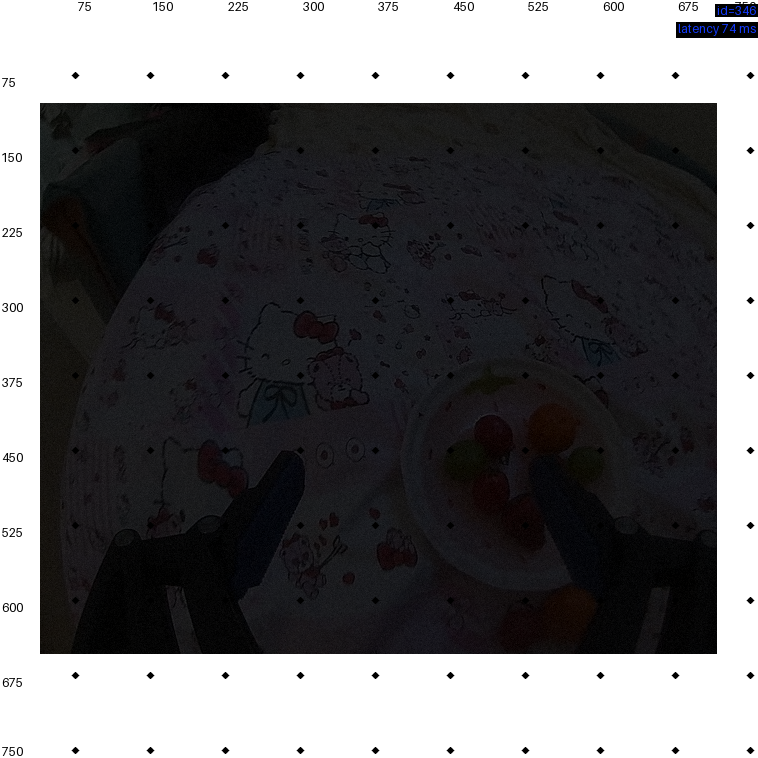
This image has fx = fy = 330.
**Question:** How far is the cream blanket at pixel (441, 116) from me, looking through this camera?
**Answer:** 34.5 inches.

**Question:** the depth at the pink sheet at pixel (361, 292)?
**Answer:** 13.1 inches.

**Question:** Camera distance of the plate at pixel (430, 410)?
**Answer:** 9.9 inches.

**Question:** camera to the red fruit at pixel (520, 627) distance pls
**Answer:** 6.1 inches.

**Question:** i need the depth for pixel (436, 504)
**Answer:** 8.7 inches.

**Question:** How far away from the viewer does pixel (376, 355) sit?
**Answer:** 11.3 inches.

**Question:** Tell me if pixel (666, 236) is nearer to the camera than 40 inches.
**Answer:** Yes.

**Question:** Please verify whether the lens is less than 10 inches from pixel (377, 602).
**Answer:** Yes.

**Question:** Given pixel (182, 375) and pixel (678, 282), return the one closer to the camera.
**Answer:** Pixel (182, 375).

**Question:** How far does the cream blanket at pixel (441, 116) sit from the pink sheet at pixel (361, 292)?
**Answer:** 39.9 inches.

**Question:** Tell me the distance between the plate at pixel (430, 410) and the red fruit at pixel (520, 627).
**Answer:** 6.9 inches.

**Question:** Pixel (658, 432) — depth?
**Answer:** 9.2 inches.

